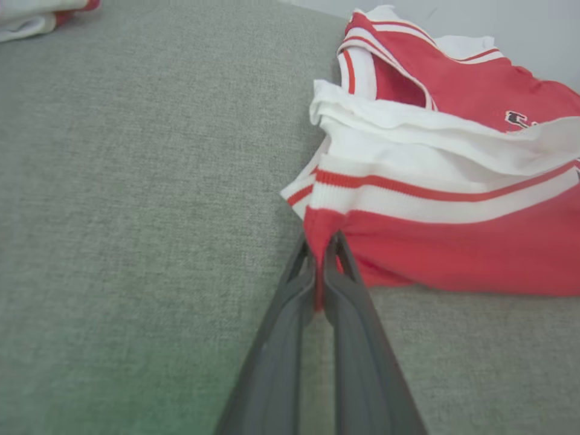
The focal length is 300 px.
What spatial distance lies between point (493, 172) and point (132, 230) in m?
0.150

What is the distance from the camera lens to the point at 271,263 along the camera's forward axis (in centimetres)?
11.4

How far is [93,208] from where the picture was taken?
0.115 metres

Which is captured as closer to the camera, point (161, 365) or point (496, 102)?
point (161, 365)

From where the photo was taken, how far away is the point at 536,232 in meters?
0.128

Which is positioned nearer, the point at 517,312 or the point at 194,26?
the point at 517,312

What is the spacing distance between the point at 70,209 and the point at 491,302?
6.99 inches

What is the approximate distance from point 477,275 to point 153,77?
19.0 centimetres

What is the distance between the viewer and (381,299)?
114mm

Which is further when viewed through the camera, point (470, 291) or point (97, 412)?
point (470, 291)

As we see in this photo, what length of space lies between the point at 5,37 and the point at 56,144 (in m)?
0.092

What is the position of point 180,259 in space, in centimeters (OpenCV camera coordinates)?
(-4.0, 1.6, 11.0)

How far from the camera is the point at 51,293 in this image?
0.318ft

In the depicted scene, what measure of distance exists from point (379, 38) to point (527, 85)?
166mm

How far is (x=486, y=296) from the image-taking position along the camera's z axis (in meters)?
0.122

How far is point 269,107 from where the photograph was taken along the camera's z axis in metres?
0.165

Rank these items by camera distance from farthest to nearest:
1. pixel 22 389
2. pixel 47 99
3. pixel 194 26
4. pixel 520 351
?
pixel 194 26
pixel 47 99
pixel 520 351
pixel 22 389

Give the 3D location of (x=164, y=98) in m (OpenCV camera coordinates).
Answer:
(-0.063, -0.060, 0.154)

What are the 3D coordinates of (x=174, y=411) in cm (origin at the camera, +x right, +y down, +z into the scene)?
(-3.5, 5.8, 8.6)

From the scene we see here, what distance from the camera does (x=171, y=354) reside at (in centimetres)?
9.4

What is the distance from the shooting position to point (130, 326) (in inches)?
3.77

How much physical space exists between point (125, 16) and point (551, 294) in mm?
303

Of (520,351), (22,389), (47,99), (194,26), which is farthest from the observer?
(194,26)
